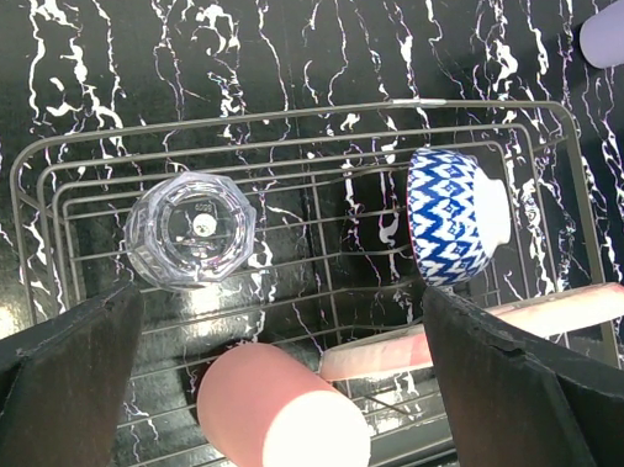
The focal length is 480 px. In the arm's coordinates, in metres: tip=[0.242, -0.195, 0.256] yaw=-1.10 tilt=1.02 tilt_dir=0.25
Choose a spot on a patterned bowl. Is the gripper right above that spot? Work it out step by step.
Patterned bowl: pixel (458, 208)
Going straight down, the gripper lands at: (199, 290)
Error right in the picture ≈ 0.171 m
Error up in the picture ≈ 0.059 m
Picture right, in the arm's axes = (cos(yaw), sin(yaw)) = (cos(-1.10), sin(-1.10)) = (0.454, -0.891)
Picture up, in the arm's axes = (-sin(yaw), cos(yaw)) = (0.891, 0.454)
Move = error right · picture right + error up · picture up = 0.171 · (0.454, -0.891) + 0.059 · (0.891, 0.454) = (0.130, -0.126) m
Target = tip + move = (0.242, -0.195) + (0.130, -0.126) = (0.372, -0.321) m
Distance to move = √(0.130² + (-0.126)²) = 0.181 m
Lined up (within 0.02 m)? 0.181 ≥ 0.02, so no
